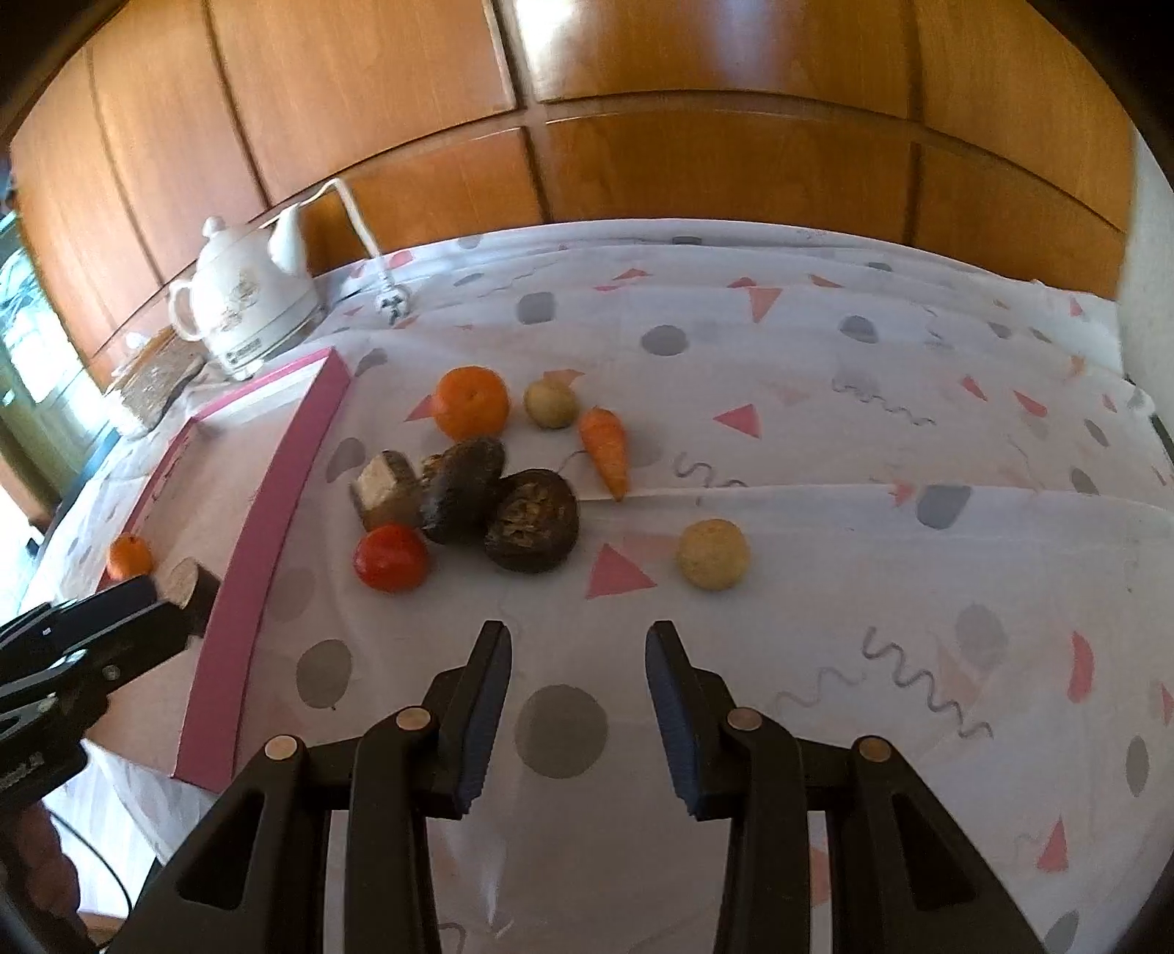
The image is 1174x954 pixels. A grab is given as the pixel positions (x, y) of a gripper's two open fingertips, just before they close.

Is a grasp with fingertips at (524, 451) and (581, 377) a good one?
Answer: Yes

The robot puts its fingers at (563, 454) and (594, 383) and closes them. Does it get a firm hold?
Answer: No

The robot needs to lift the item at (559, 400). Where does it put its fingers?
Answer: [[528, 446], [577, 380]]

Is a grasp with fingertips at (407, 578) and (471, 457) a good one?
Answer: No

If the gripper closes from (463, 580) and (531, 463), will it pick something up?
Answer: Yes

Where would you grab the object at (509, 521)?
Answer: [[478, 584], [525, 464]]

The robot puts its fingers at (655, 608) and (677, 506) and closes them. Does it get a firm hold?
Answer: No

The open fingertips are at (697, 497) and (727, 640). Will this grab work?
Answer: Yes

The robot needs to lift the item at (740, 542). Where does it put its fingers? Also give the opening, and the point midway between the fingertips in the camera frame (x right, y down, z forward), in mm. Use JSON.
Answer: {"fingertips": [[648, 551], [774, 572]], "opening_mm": 48, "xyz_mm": [49, 18, 161]}

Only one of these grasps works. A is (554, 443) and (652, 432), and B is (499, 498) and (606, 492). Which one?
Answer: A

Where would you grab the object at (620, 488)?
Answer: [[557, 467], [659, 435]]

